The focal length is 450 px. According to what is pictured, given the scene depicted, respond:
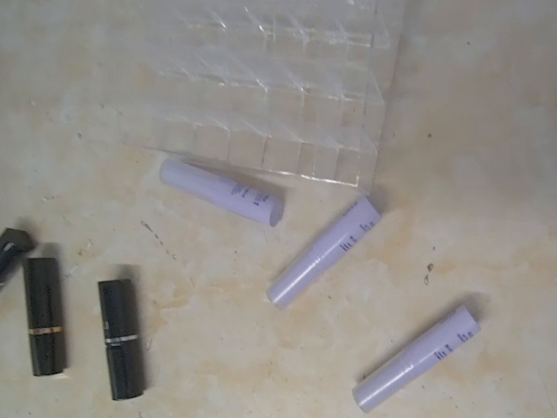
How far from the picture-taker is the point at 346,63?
274 mm

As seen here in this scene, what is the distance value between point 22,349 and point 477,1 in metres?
0.379

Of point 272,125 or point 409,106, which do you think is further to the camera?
point 272,125

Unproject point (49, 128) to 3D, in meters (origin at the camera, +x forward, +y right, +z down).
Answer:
(0.356, -0.158, -0.048)

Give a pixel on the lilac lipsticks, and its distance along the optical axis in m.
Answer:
(416, 358), 0.232 m

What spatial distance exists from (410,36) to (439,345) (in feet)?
0.527

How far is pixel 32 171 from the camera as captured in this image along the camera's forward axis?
36.1 centimetres

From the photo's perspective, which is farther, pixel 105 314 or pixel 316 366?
pixel 105 314

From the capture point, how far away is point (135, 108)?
12.96 inches

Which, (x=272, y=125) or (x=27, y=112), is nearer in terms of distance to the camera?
(x=272, y=125)

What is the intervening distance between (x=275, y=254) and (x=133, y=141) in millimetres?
124

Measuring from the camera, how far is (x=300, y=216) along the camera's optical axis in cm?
27.9

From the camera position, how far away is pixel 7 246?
344mm

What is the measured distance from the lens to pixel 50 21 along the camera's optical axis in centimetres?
36.0

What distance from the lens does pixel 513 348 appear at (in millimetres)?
224

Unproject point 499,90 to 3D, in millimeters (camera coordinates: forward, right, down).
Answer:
(239, 120, -58)

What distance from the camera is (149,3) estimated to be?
329 millimetres

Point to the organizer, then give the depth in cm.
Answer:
(275, 44), 29.2 cm

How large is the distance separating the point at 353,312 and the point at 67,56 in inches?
10.12
